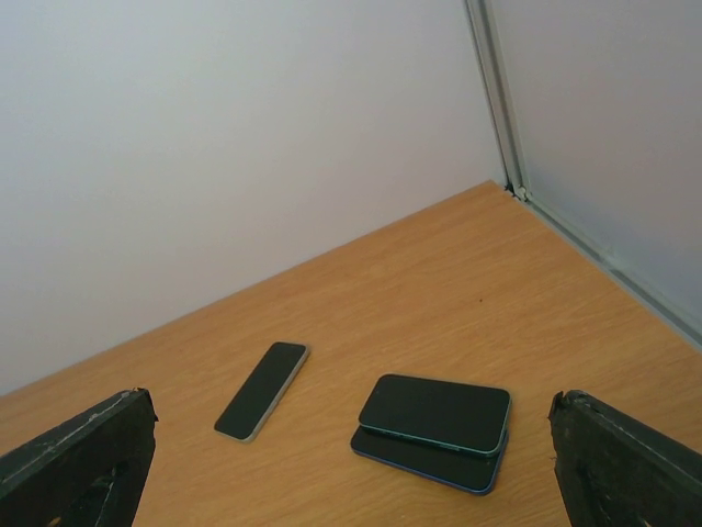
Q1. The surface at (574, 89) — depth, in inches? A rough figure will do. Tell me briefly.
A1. The range from the camera to the surface at (574, 89) is 19 inches.

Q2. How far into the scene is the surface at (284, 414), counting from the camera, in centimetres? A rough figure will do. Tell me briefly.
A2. The surface at (284, 414) is at a depth of 52 centimetres.

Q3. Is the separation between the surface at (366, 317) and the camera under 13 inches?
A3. no

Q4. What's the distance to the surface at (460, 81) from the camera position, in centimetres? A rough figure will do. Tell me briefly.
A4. The surface at (460, 81) has a depth from the camera of 68 centimetres.

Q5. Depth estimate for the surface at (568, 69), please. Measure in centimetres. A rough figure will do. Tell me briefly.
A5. The camera is separated from the surface at (568, 69) by 48 centimetres.

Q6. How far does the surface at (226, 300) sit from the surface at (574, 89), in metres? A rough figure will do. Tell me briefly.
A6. A string stretched from the surface at (574, 89) to the surface at (226, 300) would measure 0.64 metres.

